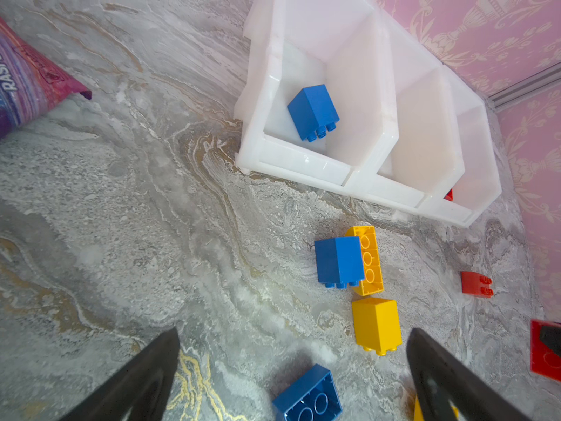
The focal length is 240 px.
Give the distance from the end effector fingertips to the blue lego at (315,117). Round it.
19 cm
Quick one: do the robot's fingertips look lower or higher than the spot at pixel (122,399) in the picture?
higher
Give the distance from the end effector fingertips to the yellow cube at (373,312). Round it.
16 cm
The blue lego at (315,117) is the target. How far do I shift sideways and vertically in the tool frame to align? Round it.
right 2 cm and up 6 cm
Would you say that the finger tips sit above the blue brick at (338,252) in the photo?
no
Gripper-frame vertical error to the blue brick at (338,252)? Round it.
down 4 cm
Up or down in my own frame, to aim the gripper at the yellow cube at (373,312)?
down
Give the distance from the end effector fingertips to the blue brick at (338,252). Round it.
13 cm
